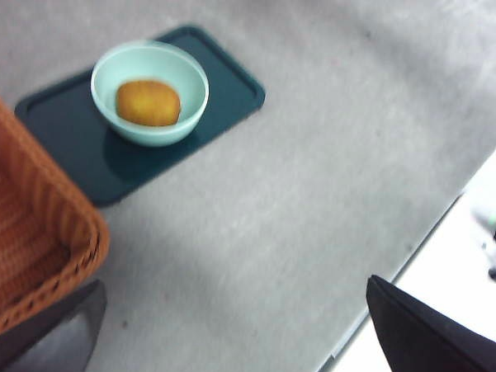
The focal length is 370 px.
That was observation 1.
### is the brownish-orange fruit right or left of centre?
left

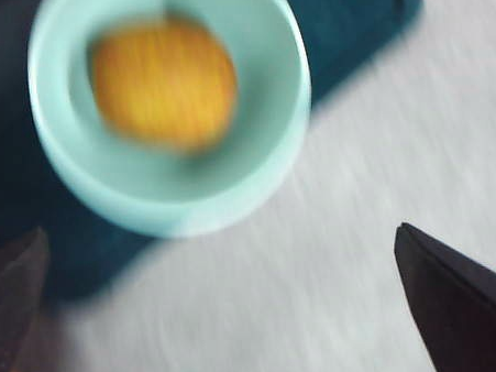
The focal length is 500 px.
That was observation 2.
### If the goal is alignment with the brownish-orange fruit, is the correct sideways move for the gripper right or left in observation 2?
left

